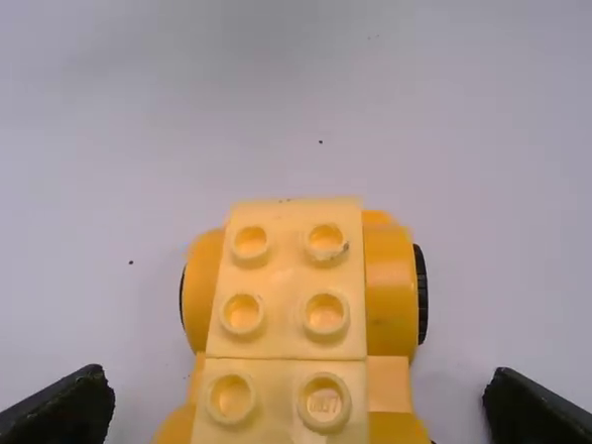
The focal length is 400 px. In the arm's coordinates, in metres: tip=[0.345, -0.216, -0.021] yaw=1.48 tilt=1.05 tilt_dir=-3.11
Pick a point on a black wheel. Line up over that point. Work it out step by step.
Black wheel: pixel (422, 272)
Spot straight below the gripper: (297, 389)
Gap right in the picture ≈ 0.033 m
Gap up in the picture ≈ 0.024 m
Picture right, in the arm's axes = (cos(yaw), sin(yaw)) = (cos(1.48), sin(1.48)) = (0.091, 0.996)
Picture up, in the arm's axes = (-sin(yaw), cos(yaw)) = (-0.996, 0.091)
Move = gap right · picture right + gap up · picture up = 0.033 · (0.091, 0.996) + 0.024 · (-0.996, 0.091) = (-0.021, 0.035) m
Target = tip + move = (0.345, -0.216) + (-0.021, 0.035) = (0.324, -0.181) m
Length of the move = √((-0.021)² + 0.035²) = 0.041 m
Lined up already (within 0.02 m)? 0.041 ≥ 0.02, so no
